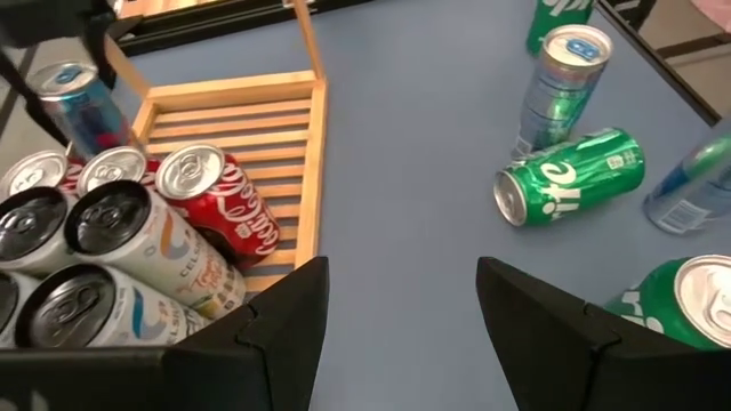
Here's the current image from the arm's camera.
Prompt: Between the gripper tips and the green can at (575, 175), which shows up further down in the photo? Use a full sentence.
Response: The gripper tips are further down in the photo.

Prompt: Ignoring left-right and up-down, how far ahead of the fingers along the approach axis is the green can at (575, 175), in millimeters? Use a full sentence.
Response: Measured along the approach axis, the fingertips are short of the green can at (575, 175) by 215 millimeters.

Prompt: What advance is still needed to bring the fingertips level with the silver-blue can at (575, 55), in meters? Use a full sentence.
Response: The axial distance from the jaws to the silver-blue can at (575, 55) is 0.223 meters.

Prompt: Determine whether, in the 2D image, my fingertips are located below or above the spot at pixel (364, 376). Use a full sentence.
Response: In the 2D image, the fingertips are above the spot at pixel (364, 376).

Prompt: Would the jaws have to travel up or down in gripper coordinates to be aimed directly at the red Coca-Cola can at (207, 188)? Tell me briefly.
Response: It's down in the gripper's frame.

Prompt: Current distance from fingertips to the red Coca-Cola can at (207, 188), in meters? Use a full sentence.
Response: The distance from the fingertips to the red Coca-Cola can at (207, 188) is 0.218 meters.

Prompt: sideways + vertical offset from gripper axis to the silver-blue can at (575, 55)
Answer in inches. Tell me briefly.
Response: Shift 6.1 inches right and 2.8 inches up.

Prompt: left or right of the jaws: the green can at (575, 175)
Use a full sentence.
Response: With respect to the fingers, the green can at (575, 175) is located on the right.

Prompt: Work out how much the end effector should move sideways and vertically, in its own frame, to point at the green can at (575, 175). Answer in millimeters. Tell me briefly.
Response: Move the gripper 169 millimeters right and 26 millimeters down.

